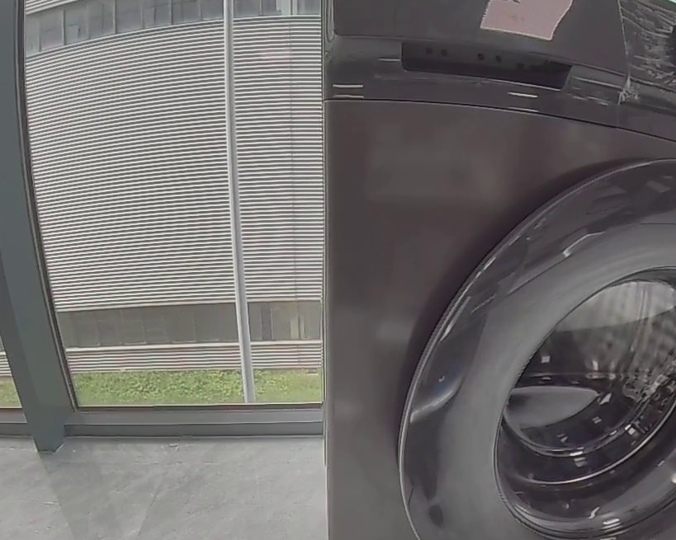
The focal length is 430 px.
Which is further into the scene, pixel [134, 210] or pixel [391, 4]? Pixel [134, 210] is further.
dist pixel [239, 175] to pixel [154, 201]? About 22.4 cm.
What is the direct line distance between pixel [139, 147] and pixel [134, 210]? Just about 15.8 cm.
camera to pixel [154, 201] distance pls It's roughly 104.7 cm from the lens.
